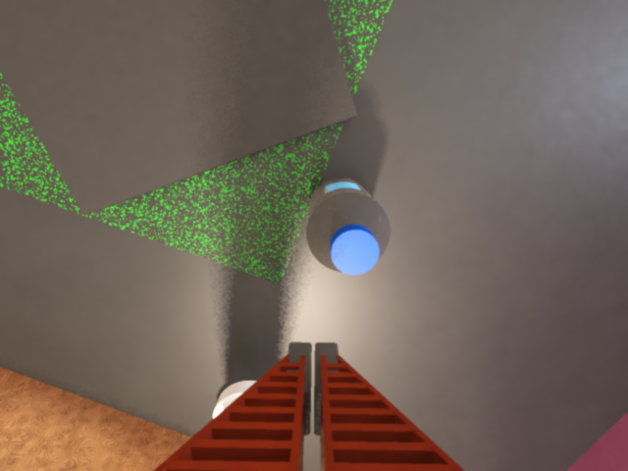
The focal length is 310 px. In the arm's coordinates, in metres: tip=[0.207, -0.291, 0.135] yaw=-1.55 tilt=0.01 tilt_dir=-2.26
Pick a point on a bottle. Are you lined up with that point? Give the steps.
Bottle: pixel (346, 227)
Spot straight below the gripper: (313, 244)
Gap right in the image ≈ 0.020 m
Gap up in the image ≈ 0.021 m
Image right, in the arm's axes = (cos(yaw), sin(yaw)) = (cos(-1.55), sin(-1.55)) = (0.021, -1.000)
Image up, in the arm's axes = (-sin(yaw), cos(yaw)) = (1.000, 0.021)
Move = gap right × image right + gap up × image up = 0.020 × (0.021, -1.000) + 0.021 × (1.000, 0.021) = (0.021, -0.020) m
Goal = tip + move = (0.207, -0.291) + (0.021, -0.020) = (0.228, -0.311) m
Distance to move = √(0.021² + (-0.020)²) = 0.029 m
Lined up (within 0.02 m)? 0.029 ≥ 0.02, so no
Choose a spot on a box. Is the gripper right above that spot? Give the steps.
Box: pixel (168, 85)
Spot straight below the gripper: (313, 244)
Gap right in the image ≈ -0.116 m
Gap up in the image ≈ 0.111 m
Image right, in the arm's axes = (cos(yaw), sin(yaw)) = (cos(-1.55), sin(-1.55)) = (0.021, -1.000)
Image up, in the arm's axes = (-sin(yaw), cos(yaw)) = (1.000, 0.021)
Move = gap right × image right + gap up × image up = -0.116 × (0.021, -1.000) + 0.111 × (1.000, 0.021) = (0.109, 0.118) m
Goal = tip + move = (0.207, -0.291) + (0.109, 0.118) = (0.316, -0.173) m
Distance to move = √(0.109² + 0.118²) = 0.161 m
Lined up (within 0.02 m)? 0.161 ≥ 0.02, so no
